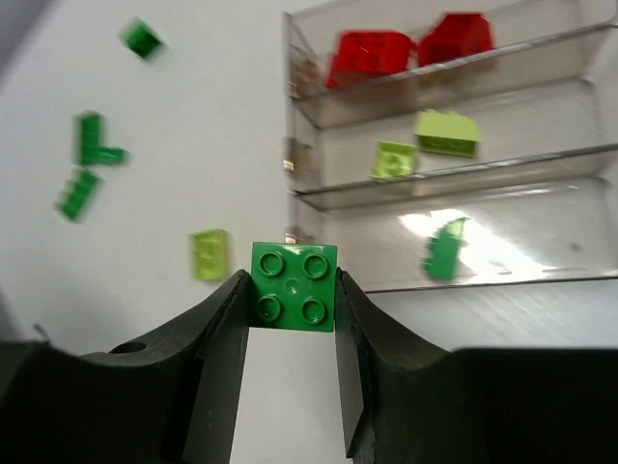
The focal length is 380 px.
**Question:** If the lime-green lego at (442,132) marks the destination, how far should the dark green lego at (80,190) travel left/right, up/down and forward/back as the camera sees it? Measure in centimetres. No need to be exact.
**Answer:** right: 38 cm, up: 2 cm, back: 17 cm

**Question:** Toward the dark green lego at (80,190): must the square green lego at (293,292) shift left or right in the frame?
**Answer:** left

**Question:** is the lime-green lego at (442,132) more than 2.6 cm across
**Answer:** yes

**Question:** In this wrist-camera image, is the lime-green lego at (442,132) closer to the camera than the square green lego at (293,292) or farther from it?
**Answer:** farther

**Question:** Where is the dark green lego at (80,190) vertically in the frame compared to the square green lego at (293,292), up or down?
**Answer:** up

